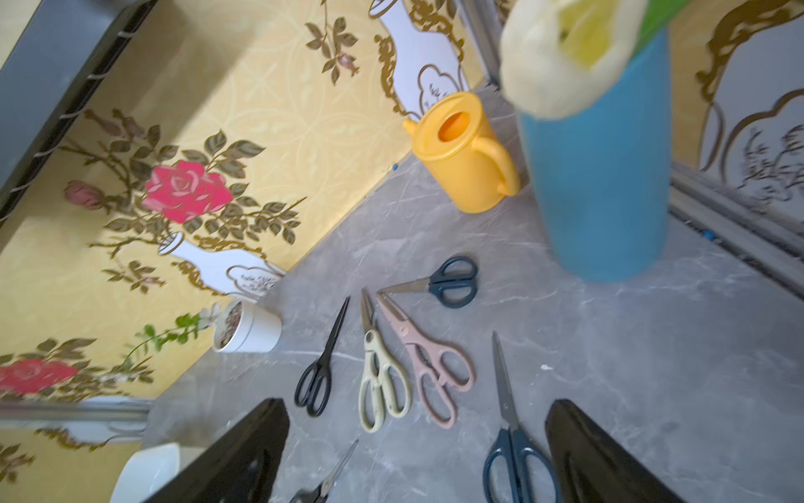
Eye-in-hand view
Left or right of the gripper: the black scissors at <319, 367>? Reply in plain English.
My answer: left.

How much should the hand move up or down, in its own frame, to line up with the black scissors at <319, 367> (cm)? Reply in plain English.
You'd move 26.5 cm down.

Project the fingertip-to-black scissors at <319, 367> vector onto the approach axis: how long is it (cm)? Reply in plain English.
26.1 cm in the pointing direction.

